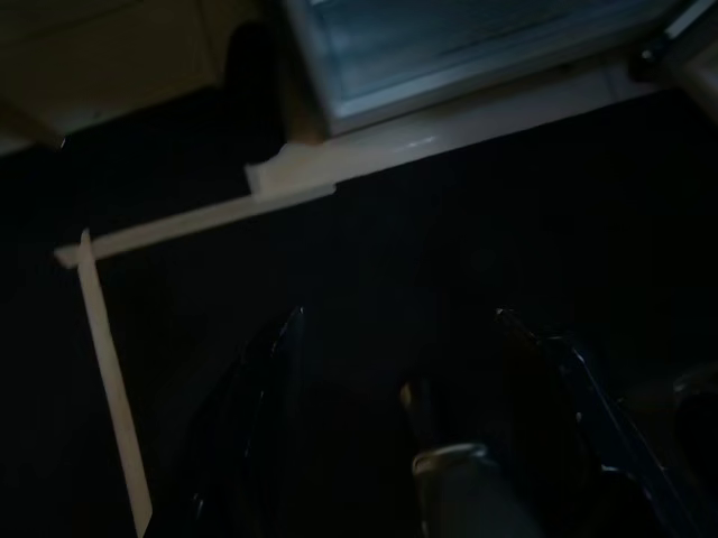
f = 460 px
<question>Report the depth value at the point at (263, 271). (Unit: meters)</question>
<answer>The point at (263, 271) has a depth from the camera of 0.636 meters.</answer>
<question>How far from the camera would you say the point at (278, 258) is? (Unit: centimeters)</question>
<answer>In this image, the depth of the point at (278, 258) is roughly 63.8 centimeters.</answer>
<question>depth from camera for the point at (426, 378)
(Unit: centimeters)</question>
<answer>Looking through the camera, the point at (426, 378) is about 60.2 centimeters away.</answer>
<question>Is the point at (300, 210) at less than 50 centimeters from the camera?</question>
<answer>no</answer>
